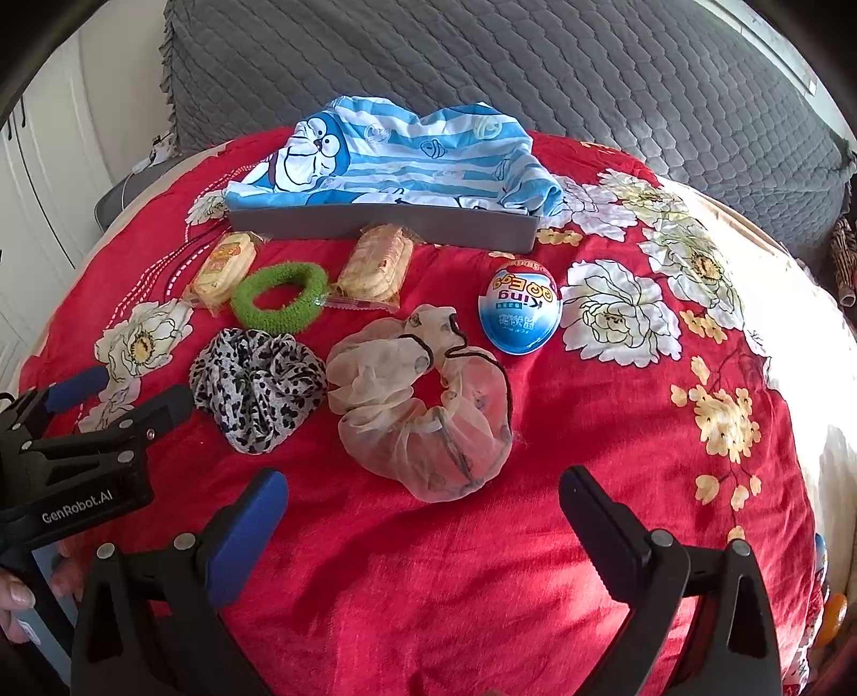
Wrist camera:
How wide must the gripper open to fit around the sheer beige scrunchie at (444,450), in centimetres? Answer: Around 8.0 cm, I'd say.
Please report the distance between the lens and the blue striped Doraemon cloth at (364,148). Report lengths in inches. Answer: Close to 14.7 in.
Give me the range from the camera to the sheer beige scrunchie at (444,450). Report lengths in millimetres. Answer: Somewhere near 134 mm.
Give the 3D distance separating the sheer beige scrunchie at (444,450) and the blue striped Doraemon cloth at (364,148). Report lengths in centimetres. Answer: roughly 43.0 cm
